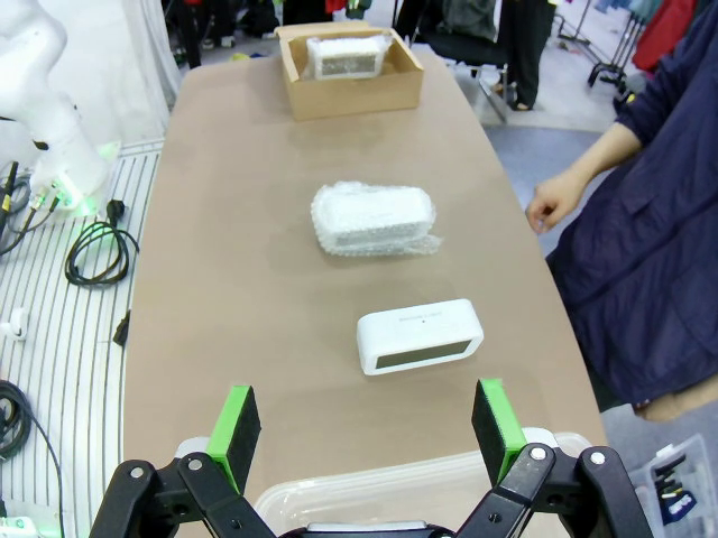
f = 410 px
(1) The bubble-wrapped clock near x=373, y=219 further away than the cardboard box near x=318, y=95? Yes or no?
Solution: no
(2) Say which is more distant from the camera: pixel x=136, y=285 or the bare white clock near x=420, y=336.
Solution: pixel x=136, y=285
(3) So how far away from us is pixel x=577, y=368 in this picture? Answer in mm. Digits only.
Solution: 485
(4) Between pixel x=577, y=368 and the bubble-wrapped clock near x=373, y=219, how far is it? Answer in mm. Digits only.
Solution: 336
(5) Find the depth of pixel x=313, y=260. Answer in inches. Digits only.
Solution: 21.7
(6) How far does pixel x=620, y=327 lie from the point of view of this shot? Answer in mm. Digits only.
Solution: 536
